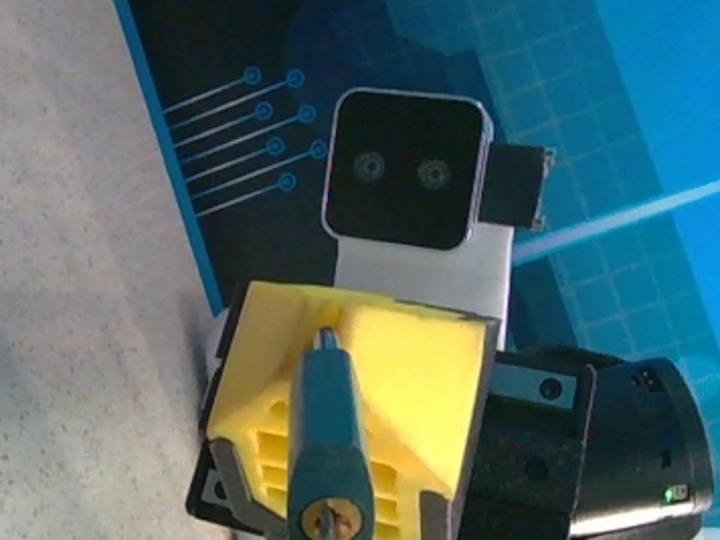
distance from camera to the surface at <241, 128> (mm): 777
the surface at <613, 65> depth estimate (mm): 722
the surface at <170, 346> depth from viewpoint (mm): 579
deeper of the surface at <668, 148> and the surface at <245, 379>: surface at <668, 148>
the surface at <482, 77> observed depth (mm): 742
depth of the surface at <456, 512> (mm): 153
